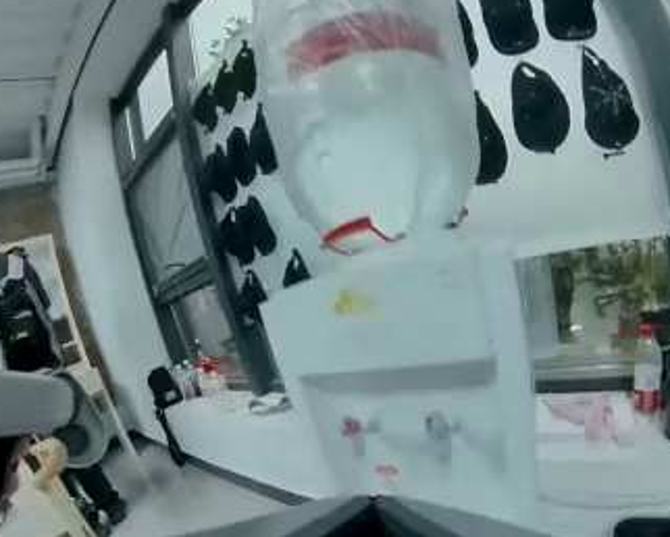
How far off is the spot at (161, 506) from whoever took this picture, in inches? 50.8 in
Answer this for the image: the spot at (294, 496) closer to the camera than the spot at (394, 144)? No
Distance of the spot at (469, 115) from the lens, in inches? 14.4 in
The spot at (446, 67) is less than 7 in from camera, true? No
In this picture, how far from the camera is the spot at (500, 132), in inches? 30.4 in
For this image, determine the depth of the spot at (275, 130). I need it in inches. 16.8 in
